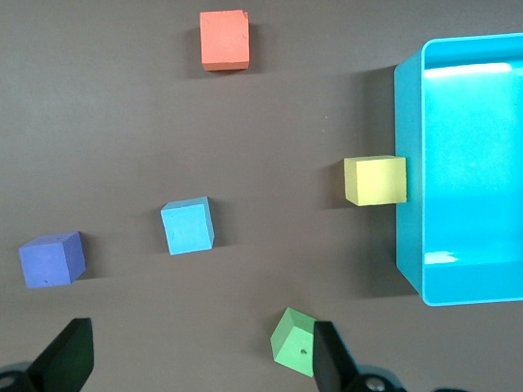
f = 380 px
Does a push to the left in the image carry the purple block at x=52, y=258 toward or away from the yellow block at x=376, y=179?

away from

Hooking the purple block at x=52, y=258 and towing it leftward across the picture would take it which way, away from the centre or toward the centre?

away from the centre

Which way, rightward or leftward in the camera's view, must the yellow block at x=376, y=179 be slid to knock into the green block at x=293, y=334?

leftward

